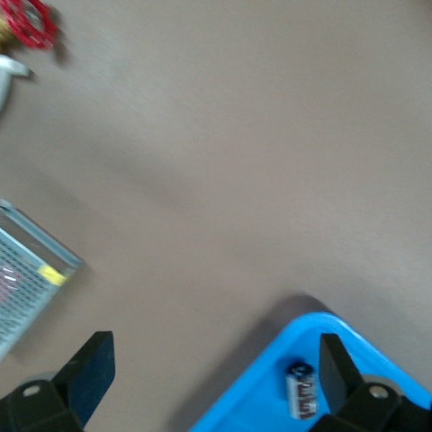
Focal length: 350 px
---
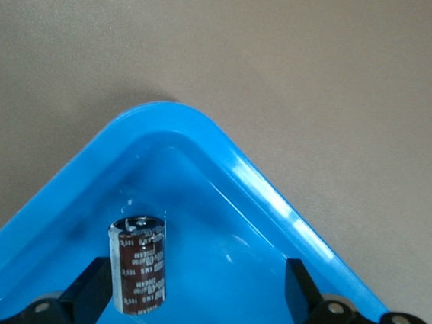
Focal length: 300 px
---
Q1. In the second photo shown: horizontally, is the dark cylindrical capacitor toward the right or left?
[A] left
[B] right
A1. [A]

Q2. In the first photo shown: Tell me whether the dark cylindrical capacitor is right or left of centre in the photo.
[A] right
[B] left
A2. [A]

